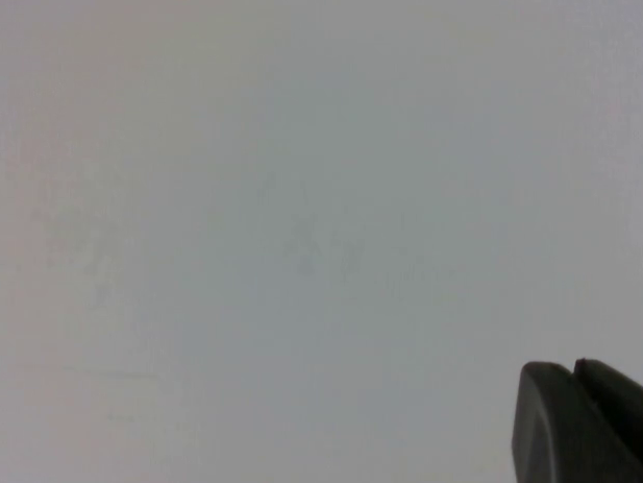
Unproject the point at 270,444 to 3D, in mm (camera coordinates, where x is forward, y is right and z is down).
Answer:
(386, -31, 125)

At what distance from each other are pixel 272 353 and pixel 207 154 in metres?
0.127

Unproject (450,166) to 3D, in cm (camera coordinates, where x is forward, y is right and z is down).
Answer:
(37.8, 7.7, -4.5)

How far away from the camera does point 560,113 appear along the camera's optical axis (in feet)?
1.239

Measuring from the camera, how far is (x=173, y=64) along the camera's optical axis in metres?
0.379

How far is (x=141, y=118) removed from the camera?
38.0 centimetres

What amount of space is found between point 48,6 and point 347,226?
222mm

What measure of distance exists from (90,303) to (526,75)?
11.66 inches

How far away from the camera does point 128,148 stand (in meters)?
0.381

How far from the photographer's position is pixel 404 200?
14.91 inches

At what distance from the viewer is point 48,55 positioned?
38.1cm

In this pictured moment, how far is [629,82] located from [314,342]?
0.243m

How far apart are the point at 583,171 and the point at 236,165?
207 millimetres

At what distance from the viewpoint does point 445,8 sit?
37.9 centimetres

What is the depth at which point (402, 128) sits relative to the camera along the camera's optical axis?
378mm

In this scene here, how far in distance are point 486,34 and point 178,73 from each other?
0.184 meters

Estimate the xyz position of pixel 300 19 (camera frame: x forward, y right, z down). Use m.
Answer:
(0.379, -0.012, -0.133)

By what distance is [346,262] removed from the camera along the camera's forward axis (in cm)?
38.1
